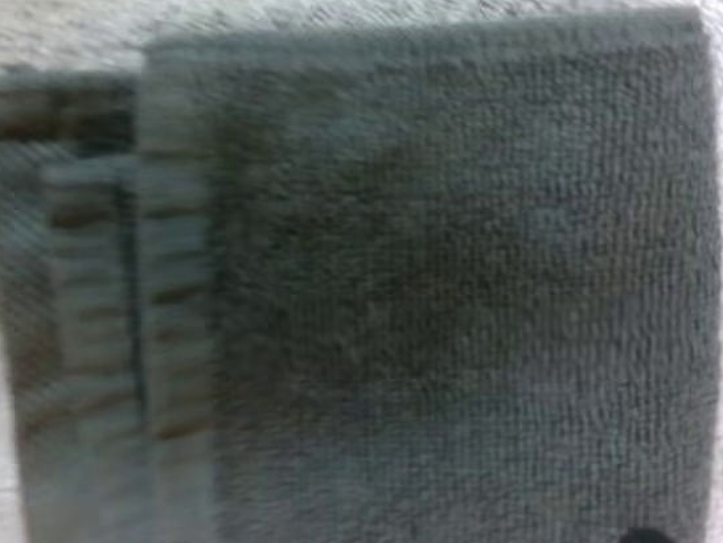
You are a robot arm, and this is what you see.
which of the surface at (x=710, y=12) and the surface at (x=221, y=287) does the camera see from farther away
A: the surface at (x=710, y=12) B: the surface at (x=221, y=287)
B
which of the surface at (x=168, y=530) and the folded towel @ (x=432, y=313) does the camera see from farther away
A: the surface at (x=168, y=530) B: the folded towel @ (x=432, y=313)
A
which of the surface at (x=134, y=513) and the surface at (x=676, y=165) does the camera see from farther away
A: the surface at (x=134, y=513) B: the surface at (x=676, y=165)
A
Please tell me the depth of the surface at (x=464, y=197) as seen from the camera.
A: 1.0 in B: 1.7 in C: 5.4 in D: 3.0 in
C
Distance of the surface at (x=44, y=73) from the lens?
A: 10.2 in B: 1.6 in C: 5.5 in D: 2.9 in
C
Based on this photo, what's the distance between the surface at (x=221, y=287) and the folded towel @ (x=432, y=313)?
A: 1.8 in B: 14.5 in C: 3.6 in D: 7.3 in
A
